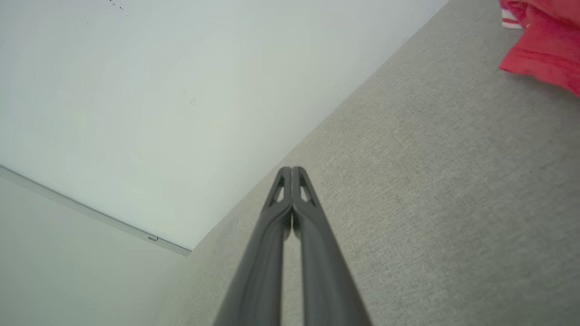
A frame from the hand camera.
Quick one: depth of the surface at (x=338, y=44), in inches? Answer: 20.9
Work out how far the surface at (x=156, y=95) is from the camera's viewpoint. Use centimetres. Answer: 61.1
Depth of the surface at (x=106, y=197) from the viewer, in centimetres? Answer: 82.8
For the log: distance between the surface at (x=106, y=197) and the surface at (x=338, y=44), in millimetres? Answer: 961
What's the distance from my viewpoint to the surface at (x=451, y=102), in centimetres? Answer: 21.6
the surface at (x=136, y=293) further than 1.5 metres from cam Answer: no
